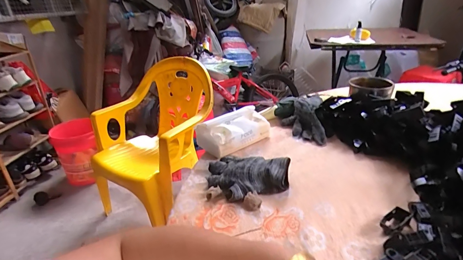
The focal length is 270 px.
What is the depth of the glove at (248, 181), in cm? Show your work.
Endpoints: (206, 178), (288, 180)
Physical size ≈ 13.7 cm
Size in pixels = √((288 − 206)² + (180 − 178)²) = 82 px
Distance from the camera = focal length × physical size ÷ size in pixels = 270 × 13.7 ÷ 82 = 45.1 cm
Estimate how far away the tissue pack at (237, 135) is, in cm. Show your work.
Endpoints: (198, 145), (266, 119)
Physical size ≈ 15.8 cm
Size in pixels = √((266 − 198)² + (145 − 119)²) = 73 px
Distance from the camera = focal length × physical size ÷ size in pixels = 270 × 15.8 ÷ 73 = 58.4 cm
